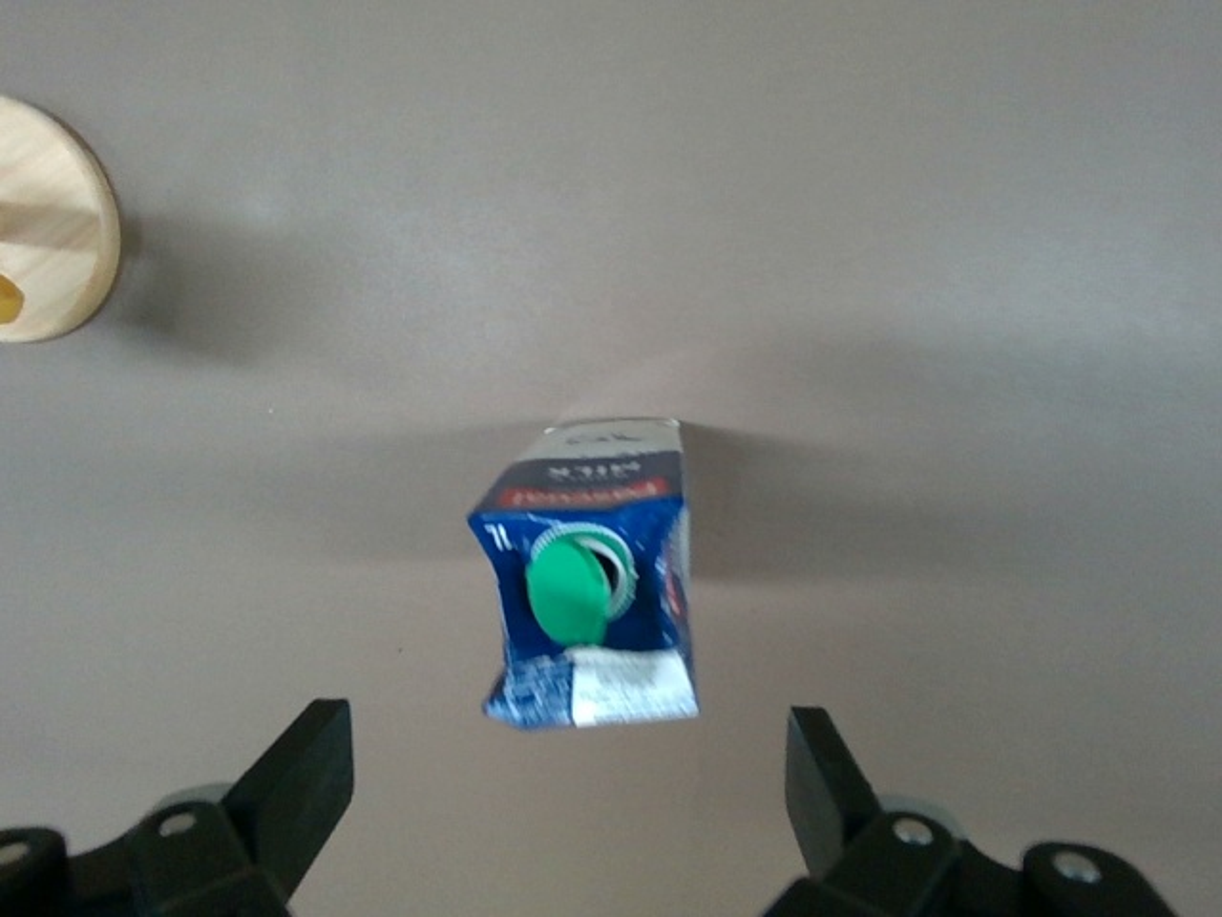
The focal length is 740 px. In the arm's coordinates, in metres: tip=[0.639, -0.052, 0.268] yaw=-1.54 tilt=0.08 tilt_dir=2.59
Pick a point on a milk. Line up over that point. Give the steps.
Milk: pixel (585, 597)
Spot straight below the gripper: (591, 643)
Gap right in the picture ≈ -0.002 m
Gap up in the picture ≈ 0.015 m
Picture right, in the arm's axes = (cos(yaw), sin(yaw)) = (cos(-1.54), sin(-1.54)) = (0.031, -1.000)
Picture up, in the arm's axes = (-sin(yaw), cos(yaw)) = (1.000, 0.031)
Move = gap right × picture right + gap up × picture up = -0.002 × (0.031, -1.000) + 0.015 × (1.000, 0.031) = (0.015, 0.002) m
Goal = tip + move = (0.639, -0.052) + (0.015, 0.002) = (0.654, -0.050) m
Length of the move = √(0.015² + 0.002²) = 0.015 m
Lined up before moving (within 0.02 m)? 0.015 < 0.02, so yes
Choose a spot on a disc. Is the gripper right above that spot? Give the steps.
Disc: pixel (48, 249)
Spot straight below the gripper: (591, 643)
Gap right in the picture ≈ -0.299 m
Gap up in the picture ≈ 0.145 m
Picture right, in the arm's axes = (cos(yaw), sin(yaw)) = (cos(-1.54), sin(-1.54)) = (0.031, -1.000)
Picture up, in the arm's axes = (-sin(yaw), cos(yaw)) = (1.000, 0.031)
Move = gap right × picture right + gap up × picture up = -0.299 × (0.031, -1.000) + 0.145 × (1.000, 0.031) = (0.136, 0.303) m
Goal = tip + move = (0.639, -0.052) + (0.136, 0.303) = (0.775, 0.251) m
Length of the move = √(0.136² + 0.303²) = 0.332 m
Lined up (within 0.02 m)? 0.332 ≥ 0.02, so no
